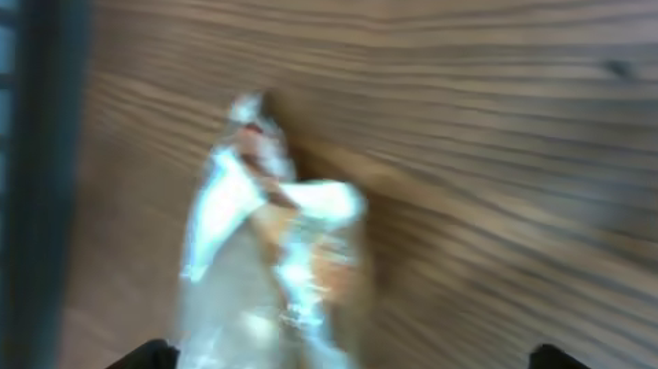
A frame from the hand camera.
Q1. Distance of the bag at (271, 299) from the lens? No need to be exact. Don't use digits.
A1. One hundred fifty-four millimetres.

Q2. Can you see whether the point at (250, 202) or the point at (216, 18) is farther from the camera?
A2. The point at (216, 18).

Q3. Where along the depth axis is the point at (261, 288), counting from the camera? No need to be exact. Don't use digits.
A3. One hundred fifty-seven millimetres.

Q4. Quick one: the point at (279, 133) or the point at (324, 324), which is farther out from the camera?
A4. The point at (279, 133).

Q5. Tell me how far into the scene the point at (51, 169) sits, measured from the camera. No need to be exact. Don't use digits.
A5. Three hundred thirteen millimetres.

